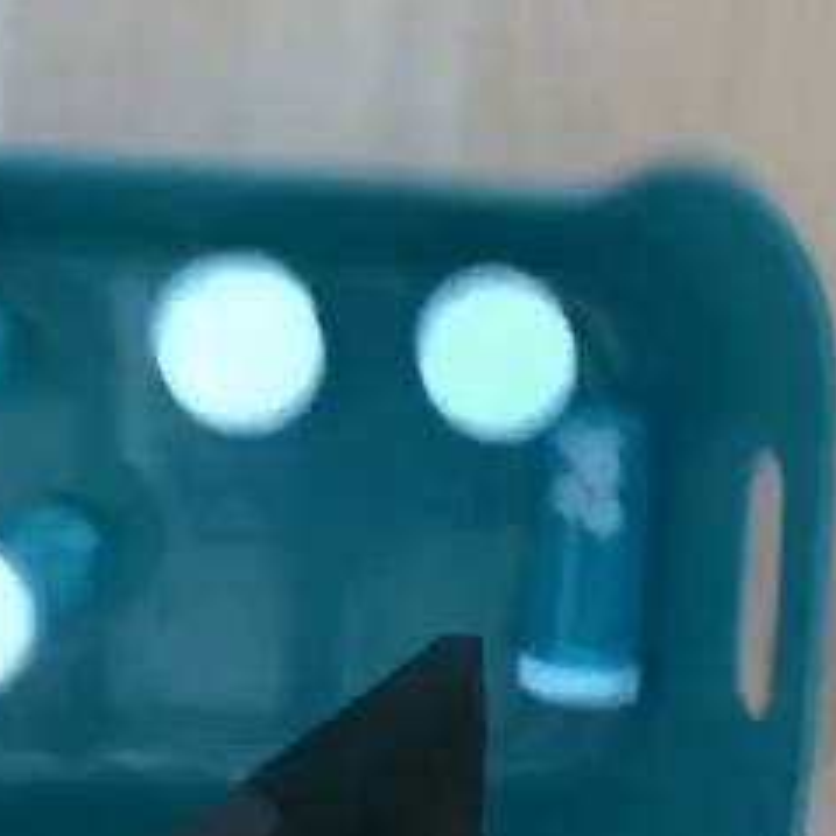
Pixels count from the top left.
Q: Can I get the width of the blue bottle at (575, 655)? I need it in mm.
A: Roughly 23 millimeters
Q: What would the blue bottle at (575, 655) measure tip to tip? I need it in mm.
A: Roughly 63 millimeters
